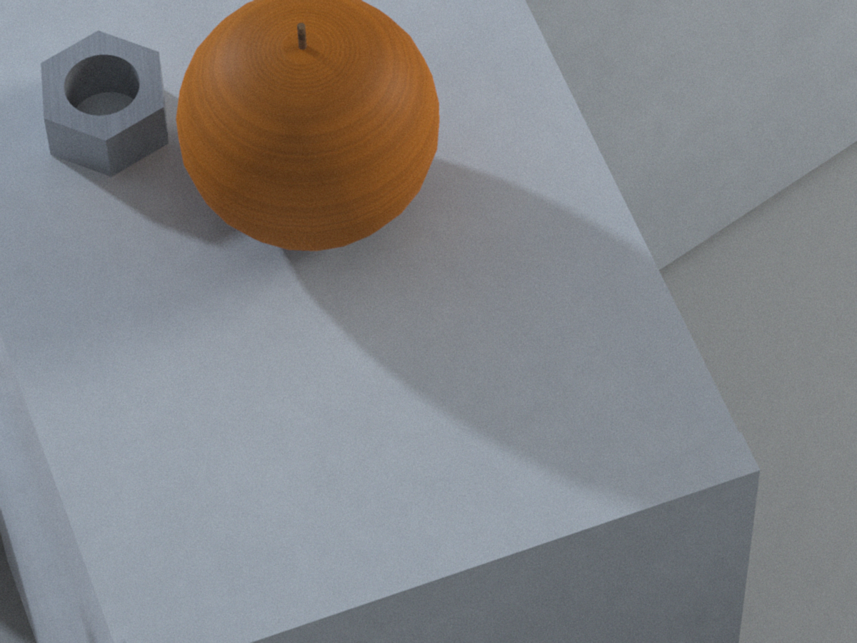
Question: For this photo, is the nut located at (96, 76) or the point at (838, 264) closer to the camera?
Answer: The nut located at (96, 76)

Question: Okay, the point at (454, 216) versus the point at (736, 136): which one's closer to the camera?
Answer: The point at (454, 216)

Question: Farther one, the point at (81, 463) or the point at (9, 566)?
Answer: The point at (9, 566)

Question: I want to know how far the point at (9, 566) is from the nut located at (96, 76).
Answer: About 44.5 centimeters

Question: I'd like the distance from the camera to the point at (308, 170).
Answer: About 106.7 centimeters

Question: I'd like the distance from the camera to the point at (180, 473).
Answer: About 107.9 centimeters

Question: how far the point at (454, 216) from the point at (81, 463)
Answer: About 14.6 centimeters

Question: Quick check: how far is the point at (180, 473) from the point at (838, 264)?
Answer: About 61.3 centimeters

